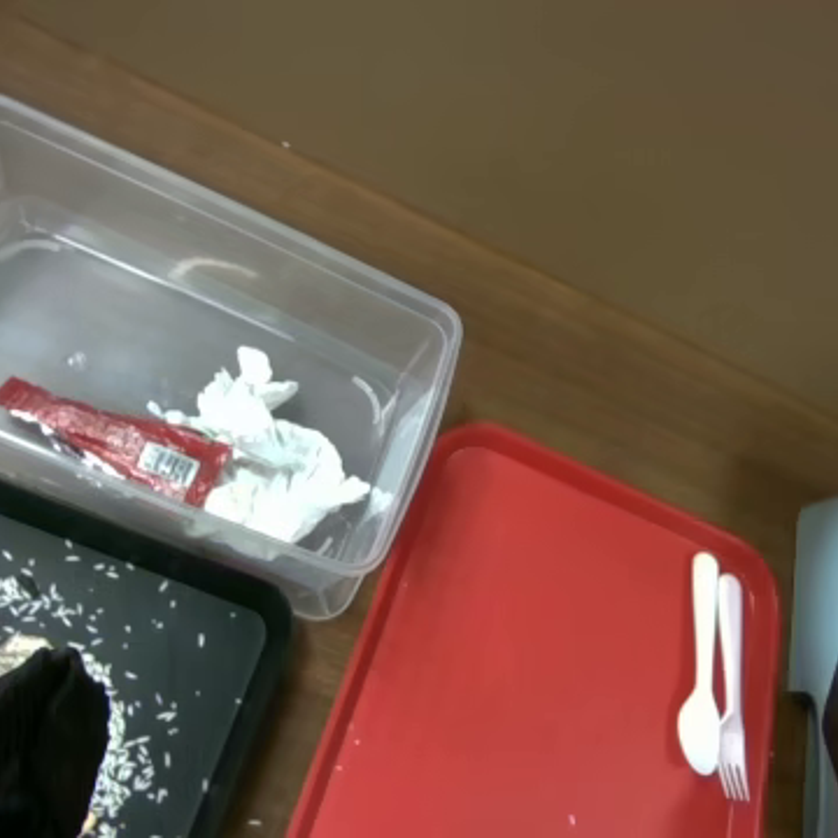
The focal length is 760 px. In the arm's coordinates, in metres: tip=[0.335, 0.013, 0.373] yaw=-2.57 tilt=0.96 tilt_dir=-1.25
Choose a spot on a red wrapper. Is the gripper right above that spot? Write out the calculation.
Red wrapper: pixel (164, 455)
Spot straight below the gripper: (231, 768)
Offset right in the picture ≈ -0.064 m
Offset up in the picture ≈ 0.167 m
Picture right, in the arm's axes = (cos(yaw), sin(yaw)) = (cos(-2.57), sin(-2.57)) = (-0.841, -0.541)
Picture up, in the arm's axes = (-sin(yaw), cos(yaw)) = (0.541, -0.841)
Move = offset right × picture right + offset up × picture up = -0.064 × (-0.841, -0.541) + 0.167 × (0.541, -0.841) = (0.144, -0.106) m
Goal = tip + move = (0.335, 0.013) + (0.144, -0.106) = (0.479, -0.093) m
Length of the move = √(0.144² + (-0.106)²) = 0.179 m
Lined up (within 0.02 m)? 0.179 ≥ 0.02, so no
